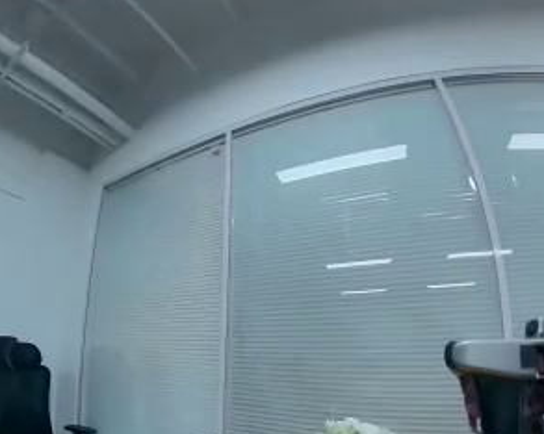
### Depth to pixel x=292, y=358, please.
39.9 inches

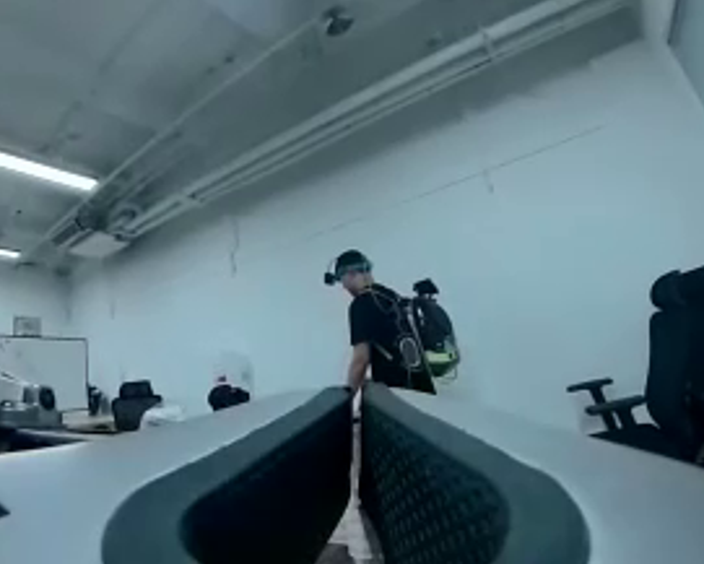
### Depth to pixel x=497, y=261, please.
94.6 inches

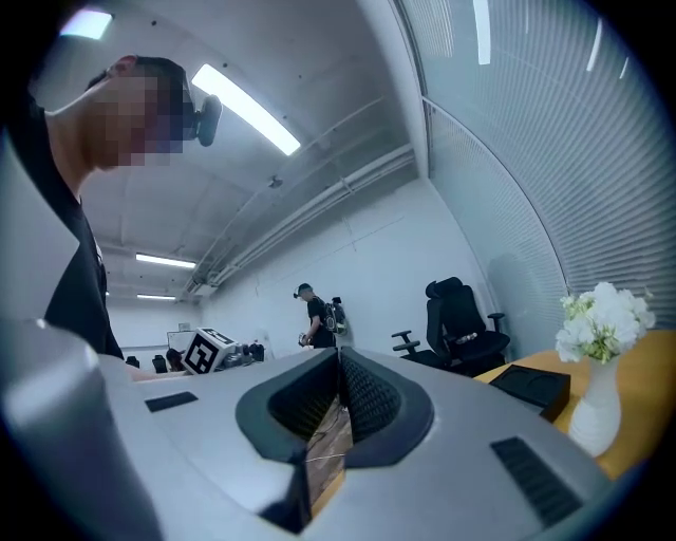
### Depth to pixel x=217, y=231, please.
122.2 inches

